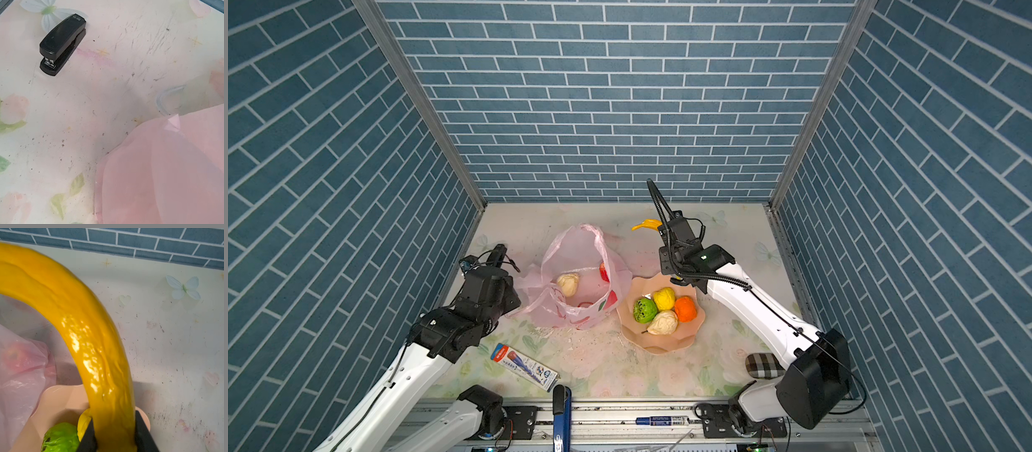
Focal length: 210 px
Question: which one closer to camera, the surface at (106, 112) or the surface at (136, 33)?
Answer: surface at (106, 112)

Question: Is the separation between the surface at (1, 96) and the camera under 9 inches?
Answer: no

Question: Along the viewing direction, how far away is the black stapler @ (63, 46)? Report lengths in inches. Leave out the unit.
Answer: 13.0

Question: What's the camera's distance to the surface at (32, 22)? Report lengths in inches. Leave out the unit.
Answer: 15.2

